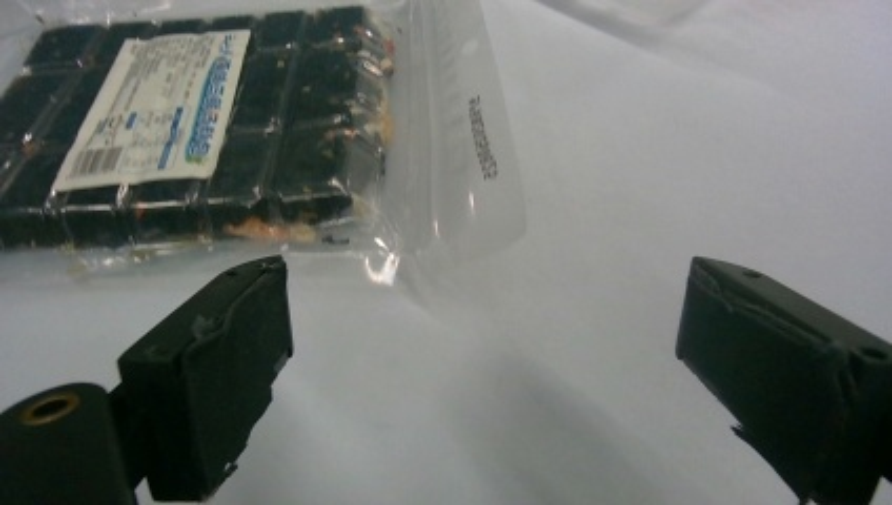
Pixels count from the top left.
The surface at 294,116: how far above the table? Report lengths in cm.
2.0 cm.
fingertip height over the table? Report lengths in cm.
4.5 cm.
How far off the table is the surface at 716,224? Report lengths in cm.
0.0 cm.
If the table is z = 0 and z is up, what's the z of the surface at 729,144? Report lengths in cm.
0.0 cm.
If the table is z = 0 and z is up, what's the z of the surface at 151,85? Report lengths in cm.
1.9 cm.
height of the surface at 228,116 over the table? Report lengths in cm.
1.9 cm.
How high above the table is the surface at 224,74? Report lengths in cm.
1.9 cm.
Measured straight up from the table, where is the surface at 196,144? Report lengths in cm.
1.9 cm.
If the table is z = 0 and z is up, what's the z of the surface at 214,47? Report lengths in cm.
1.9 cm.
